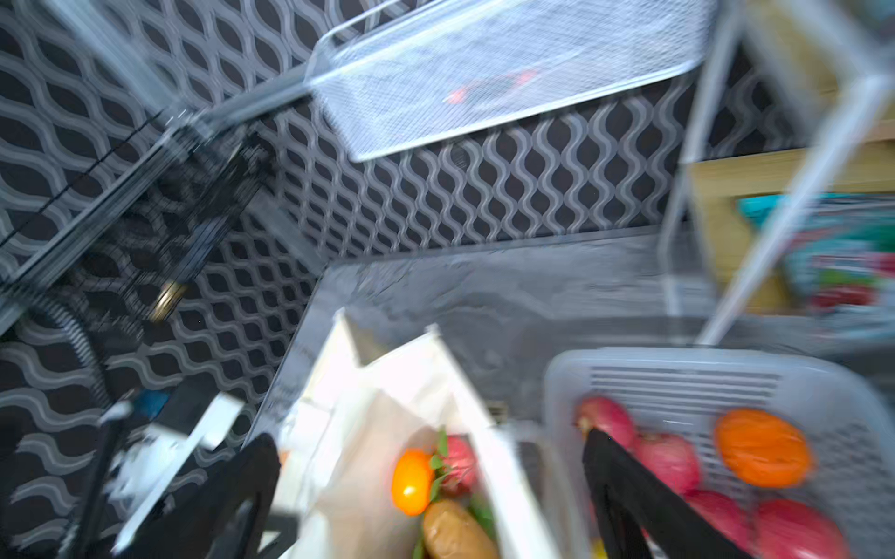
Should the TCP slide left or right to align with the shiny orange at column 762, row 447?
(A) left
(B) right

(B) right

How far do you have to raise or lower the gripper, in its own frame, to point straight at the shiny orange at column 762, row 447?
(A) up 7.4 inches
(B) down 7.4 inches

(B) down 7.4 inches

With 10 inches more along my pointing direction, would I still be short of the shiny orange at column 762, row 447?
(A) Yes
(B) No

(B) No

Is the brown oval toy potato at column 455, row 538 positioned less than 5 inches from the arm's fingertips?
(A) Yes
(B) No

(B) No

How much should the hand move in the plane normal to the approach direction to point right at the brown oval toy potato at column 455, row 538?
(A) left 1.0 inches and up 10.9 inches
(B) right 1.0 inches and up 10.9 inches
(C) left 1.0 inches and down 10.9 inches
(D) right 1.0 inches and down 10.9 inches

(D) right 1.0 inches and down 10.9 inches

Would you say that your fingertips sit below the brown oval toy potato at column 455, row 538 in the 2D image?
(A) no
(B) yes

(A) no

